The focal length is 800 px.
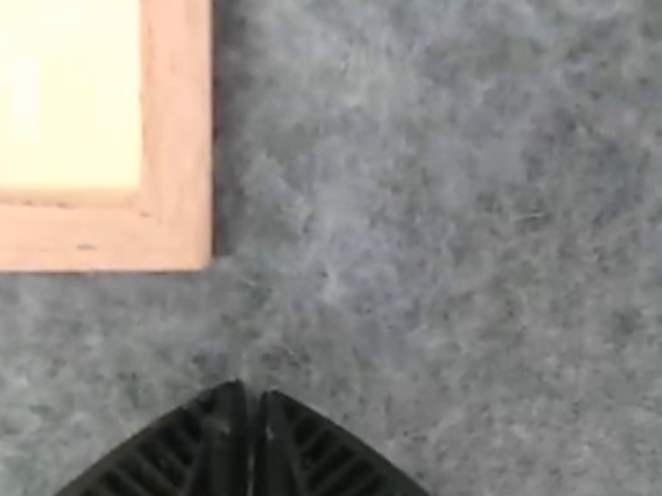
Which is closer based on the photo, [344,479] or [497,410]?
[344,479]

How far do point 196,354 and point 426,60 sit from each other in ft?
0.182

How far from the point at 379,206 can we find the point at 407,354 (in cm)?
2.3

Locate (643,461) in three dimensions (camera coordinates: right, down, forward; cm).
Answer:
(5.1, 3.5, 13.4)

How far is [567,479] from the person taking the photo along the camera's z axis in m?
0.132

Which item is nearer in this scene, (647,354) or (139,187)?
(139,187)

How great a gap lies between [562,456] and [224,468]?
0.058m

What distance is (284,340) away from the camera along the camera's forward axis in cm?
12.0

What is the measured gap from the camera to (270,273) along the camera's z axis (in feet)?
0.388

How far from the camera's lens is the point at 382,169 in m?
0.120

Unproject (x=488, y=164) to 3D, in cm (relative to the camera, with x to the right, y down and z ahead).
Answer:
(2.4, -1.3, 12.4)

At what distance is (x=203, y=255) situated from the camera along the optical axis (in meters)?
0.113

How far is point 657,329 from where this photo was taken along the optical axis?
13.2 centimetres

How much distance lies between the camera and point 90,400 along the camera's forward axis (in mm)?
115

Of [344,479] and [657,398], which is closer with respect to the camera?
[344,479]

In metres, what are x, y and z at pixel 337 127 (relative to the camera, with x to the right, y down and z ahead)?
(0.001, -0.018, 0.118)

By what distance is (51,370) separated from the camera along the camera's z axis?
113 mm

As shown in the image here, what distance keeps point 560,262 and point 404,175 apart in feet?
0.095

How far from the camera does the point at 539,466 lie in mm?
131

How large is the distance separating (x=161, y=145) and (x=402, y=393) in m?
0.053

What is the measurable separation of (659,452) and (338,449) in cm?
6.1
